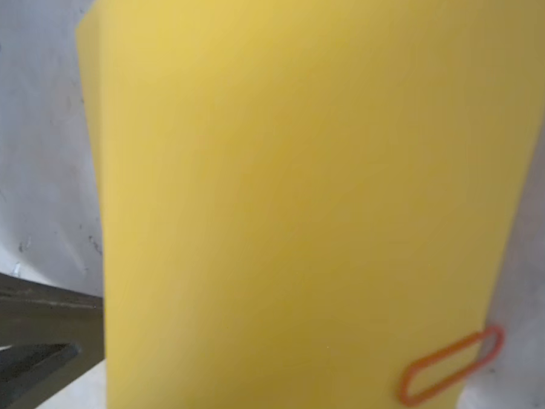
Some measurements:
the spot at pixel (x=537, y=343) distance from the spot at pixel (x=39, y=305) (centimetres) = 11.8
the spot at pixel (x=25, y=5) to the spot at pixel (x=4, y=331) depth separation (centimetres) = 3.7
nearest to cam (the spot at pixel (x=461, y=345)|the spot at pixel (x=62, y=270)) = spot at pixel (x=461, y=345)
